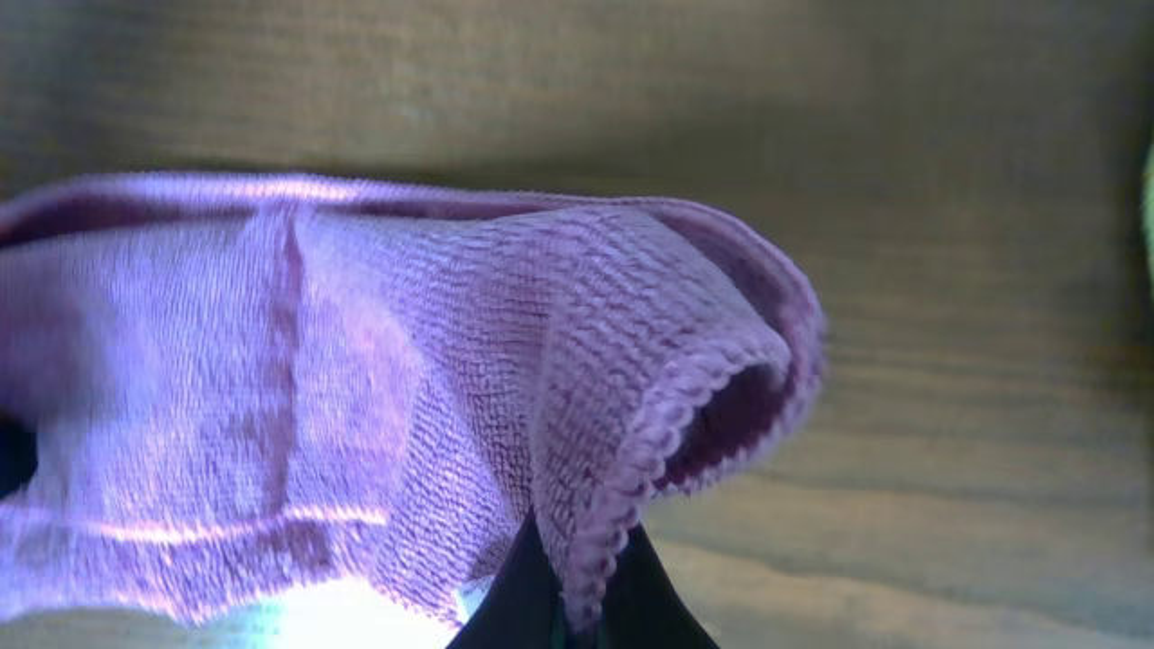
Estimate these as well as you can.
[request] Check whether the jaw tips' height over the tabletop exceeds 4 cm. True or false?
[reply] True
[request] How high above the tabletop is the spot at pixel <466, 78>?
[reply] 0.0 cm
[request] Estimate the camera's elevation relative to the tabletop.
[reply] 16.6 cm
